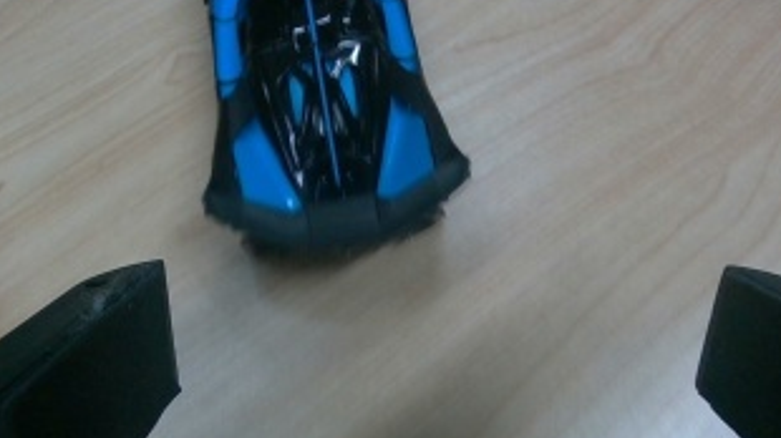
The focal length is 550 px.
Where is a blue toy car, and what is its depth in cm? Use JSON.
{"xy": [338, 167], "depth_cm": 14.8}
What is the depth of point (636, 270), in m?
0.165
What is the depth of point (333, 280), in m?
0.164
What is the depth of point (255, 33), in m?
0.167
